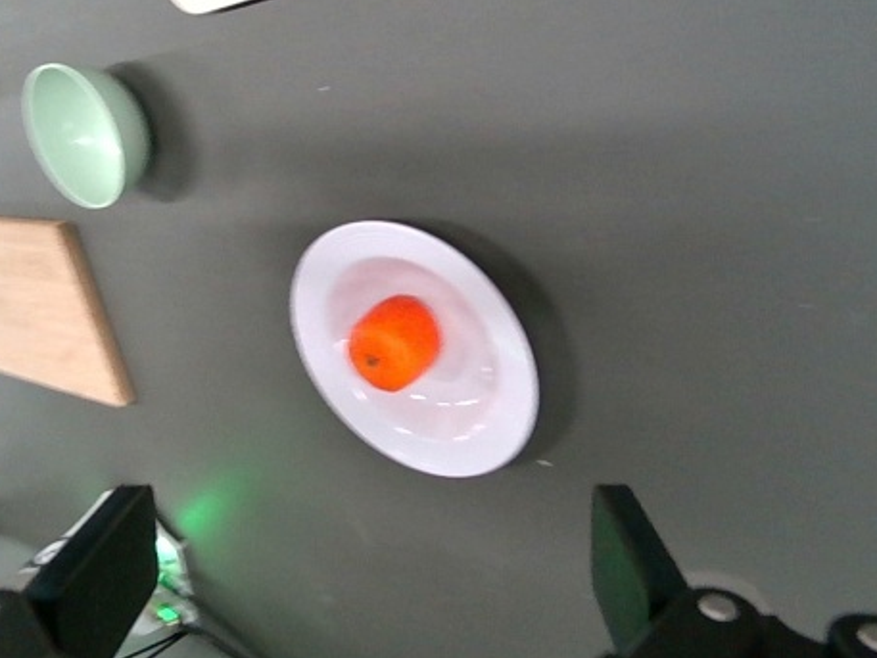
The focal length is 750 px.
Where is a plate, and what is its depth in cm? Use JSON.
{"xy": [490, 421], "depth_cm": 55.3}
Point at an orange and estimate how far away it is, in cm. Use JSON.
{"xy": [392, 340], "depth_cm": 53.9}
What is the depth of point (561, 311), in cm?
51.1
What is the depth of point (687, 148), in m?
0.42
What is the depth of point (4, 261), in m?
0.93
